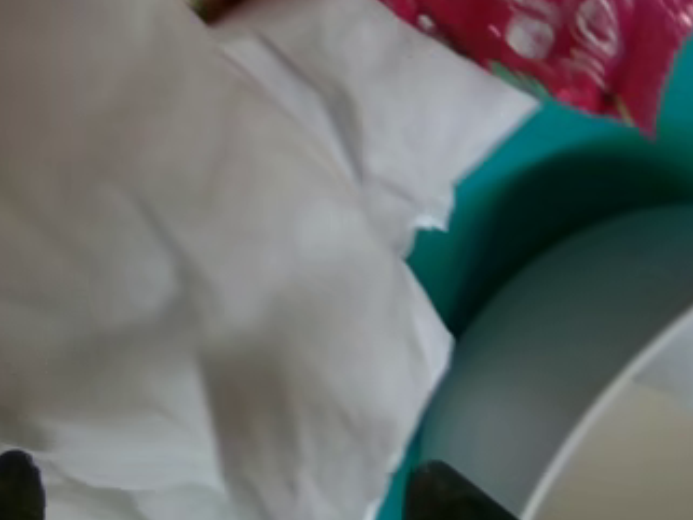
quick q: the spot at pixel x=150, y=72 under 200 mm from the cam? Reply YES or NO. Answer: YES
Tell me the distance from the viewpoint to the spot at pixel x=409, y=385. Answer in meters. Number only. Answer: 0.108
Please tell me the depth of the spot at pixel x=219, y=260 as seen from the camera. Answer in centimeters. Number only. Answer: 9.0
